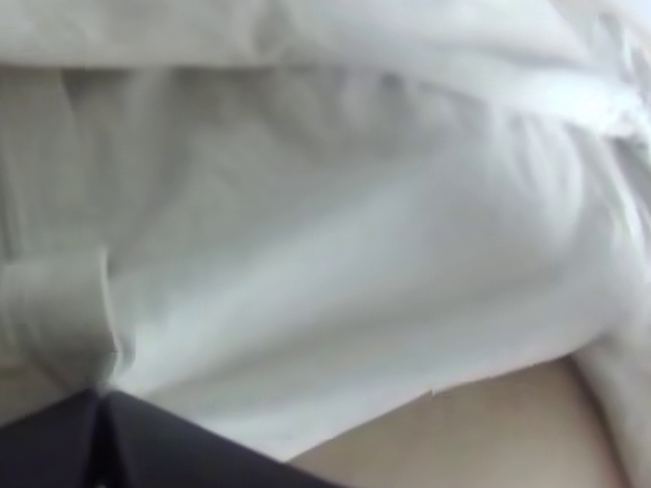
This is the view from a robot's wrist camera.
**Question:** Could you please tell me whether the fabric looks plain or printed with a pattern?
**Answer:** Plain, with no print

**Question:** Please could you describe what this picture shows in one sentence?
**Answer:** A blurry close-up shows a pale grey or off-white piece of fabric with folds and seams, with a beige surface at the lower right and part of a dark gripper at the lower left.

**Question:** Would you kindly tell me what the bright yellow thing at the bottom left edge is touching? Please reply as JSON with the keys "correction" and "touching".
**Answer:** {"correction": "The thing at the bottom left edge is dark, nearly black, rather than bright yellow.", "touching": "It appears to be at or against the fabric."}

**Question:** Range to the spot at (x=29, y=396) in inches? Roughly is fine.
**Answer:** 4 in

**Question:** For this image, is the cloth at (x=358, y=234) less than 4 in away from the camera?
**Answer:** No

